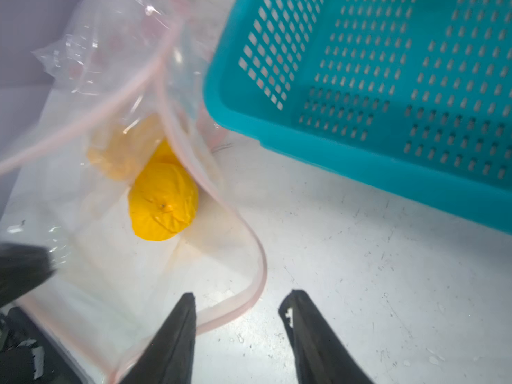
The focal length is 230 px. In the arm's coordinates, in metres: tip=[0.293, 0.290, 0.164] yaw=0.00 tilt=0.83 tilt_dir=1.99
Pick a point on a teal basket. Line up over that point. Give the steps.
Teal basket: at (382, 169)
Going straight down, the gripper lands at: (304, 270)
Gap right in the image ≈ 0.062 m
Gap up in the image ≈ 0.058 m
Image right, in the arm's axes = (cos(yaw), sin(yaw)) = (cos(0.00), sin(0.00)) = (1.000, 0.000)
Image up, in the arm's axes = (-sin(yaw), cos(yaw)) = (0.000, 1.000)
Move = gap right × image right + gap up × image up = 0.062 × (1.000, 0.000) + 0.058 × (0.000, 1.000) = (0.062, 0.058) m
New position = tip + move = (0.293, 0.290) + (0.062, 0.058) = (0.355, 0.348) m
Distance to move = √(0.062² + 0.058²) = 0.085 m
Lined up before the move (within 0.02 m)? 0.085 ≥ 0.02, so no
